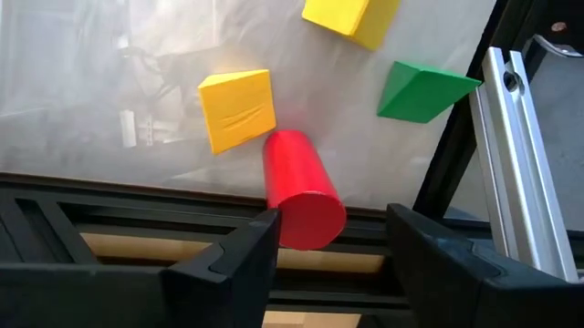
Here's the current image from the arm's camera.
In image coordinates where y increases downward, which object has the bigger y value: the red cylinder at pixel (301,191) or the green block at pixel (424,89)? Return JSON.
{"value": "the red cylinder"}
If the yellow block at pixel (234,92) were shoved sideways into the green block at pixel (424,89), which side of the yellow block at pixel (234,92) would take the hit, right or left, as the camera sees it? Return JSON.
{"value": "right"}
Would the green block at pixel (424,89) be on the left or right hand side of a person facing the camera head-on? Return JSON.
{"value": "left"}
